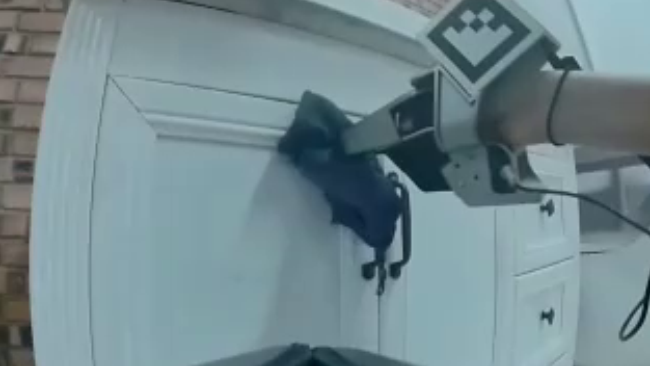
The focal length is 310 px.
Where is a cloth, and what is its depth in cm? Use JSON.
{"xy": [364, 202], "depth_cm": 29.1}
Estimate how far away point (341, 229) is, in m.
0.376
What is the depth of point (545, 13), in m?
1.484
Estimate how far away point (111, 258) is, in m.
0.266
